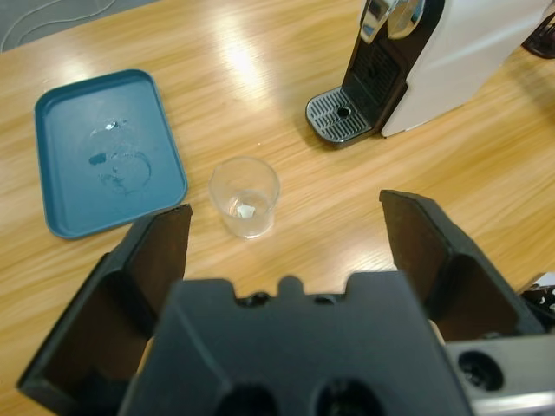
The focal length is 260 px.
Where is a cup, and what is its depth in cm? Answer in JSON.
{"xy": [244, 186], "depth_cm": 33.7}
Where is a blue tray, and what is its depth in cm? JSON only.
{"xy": [110, 164], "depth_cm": 34.3}
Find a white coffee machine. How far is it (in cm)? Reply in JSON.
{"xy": [425, 54], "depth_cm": 24.9}
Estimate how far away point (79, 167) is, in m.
0.339
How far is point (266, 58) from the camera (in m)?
0.421
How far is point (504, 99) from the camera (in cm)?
43.3
